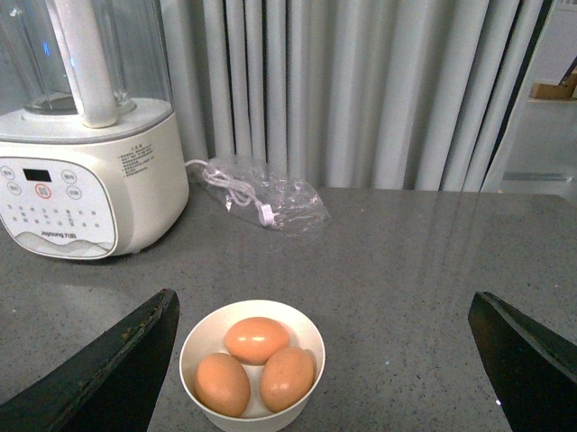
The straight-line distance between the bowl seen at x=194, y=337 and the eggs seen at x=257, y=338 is 5.5 cm.
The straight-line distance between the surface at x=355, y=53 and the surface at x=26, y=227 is 51.8 cm.
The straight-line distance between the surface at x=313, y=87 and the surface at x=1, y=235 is 53.5 cm.
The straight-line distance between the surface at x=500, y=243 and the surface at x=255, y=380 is 41.5 cm.
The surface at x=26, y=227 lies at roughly 42.8 cm from the camera.
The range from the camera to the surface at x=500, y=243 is 52.4 cm.
